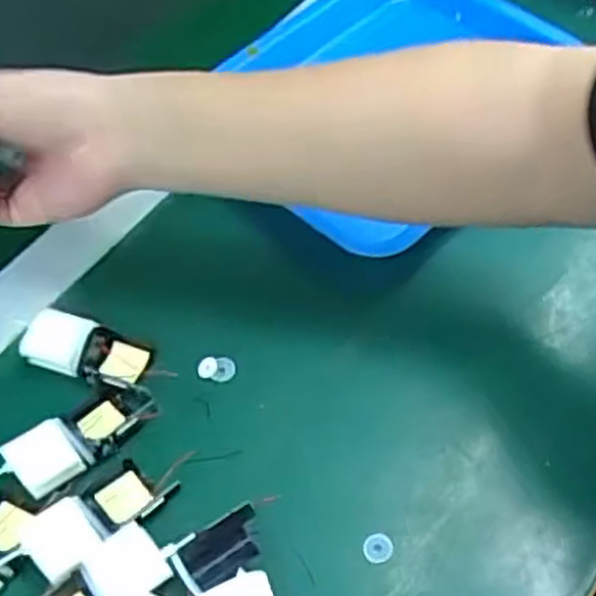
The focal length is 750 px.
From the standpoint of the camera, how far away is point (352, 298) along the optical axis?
0.523m

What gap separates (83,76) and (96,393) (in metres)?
0.187

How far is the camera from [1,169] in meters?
0.503

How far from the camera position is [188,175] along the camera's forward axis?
1.522ft

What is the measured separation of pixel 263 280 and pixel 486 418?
0.607ft

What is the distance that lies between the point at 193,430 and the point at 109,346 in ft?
0.288

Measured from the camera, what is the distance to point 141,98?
0.468 m

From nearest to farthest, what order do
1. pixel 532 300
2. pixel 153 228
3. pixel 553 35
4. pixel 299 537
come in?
pixel 299 537 → pixel 532 300 → pixel 153 228 → pixel 553 35

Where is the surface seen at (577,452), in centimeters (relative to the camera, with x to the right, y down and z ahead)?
(17.1, 9.4, 43.4)

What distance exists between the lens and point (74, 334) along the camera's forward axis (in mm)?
504

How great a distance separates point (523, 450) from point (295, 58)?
38.1cm

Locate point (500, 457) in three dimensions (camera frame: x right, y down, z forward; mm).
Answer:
(124, 97, 438)

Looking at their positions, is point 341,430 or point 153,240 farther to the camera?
point 153,240

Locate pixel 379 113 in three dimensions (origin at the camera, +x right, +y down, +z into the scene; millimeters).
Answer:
(46, -99, 426)

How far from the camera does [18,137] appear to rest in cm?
48.3

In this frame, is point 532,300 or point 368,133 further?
point 532,300

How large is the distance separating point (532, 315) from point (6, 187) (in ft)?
1.150

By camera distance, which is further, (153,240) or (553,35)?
(553,35)

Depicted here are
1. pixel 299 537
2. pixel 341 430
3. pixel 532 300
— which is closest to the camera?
pixel 299 537

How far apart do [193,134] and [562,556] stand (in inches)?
12.68

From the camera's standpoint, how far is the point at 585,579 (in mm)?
389

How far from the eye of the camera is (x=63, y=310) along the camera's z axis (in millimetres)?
521

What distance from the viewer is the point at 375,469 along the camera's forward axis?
43.7 centimetres
